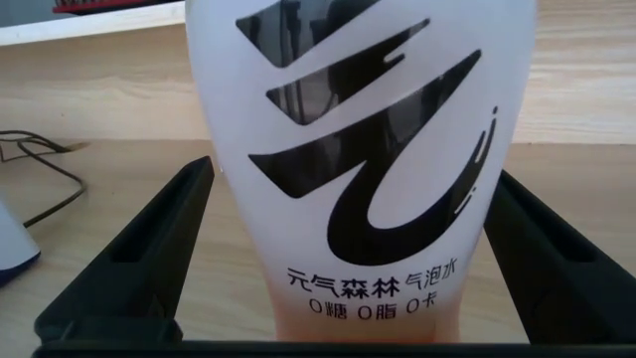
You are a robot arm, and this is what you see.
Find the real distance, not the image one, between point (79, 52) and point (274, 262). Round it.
23 in
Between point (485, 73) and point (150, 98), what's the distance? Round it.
21 in
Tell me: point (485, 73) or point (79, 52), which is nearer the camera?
Point (485, 73)
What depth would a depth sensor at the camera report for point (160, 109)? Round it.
19 in
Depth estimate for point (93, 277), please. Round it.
3 in
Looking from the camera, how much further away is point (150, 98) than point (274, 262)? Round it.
16 in
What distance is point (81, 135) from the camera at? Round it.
23 in
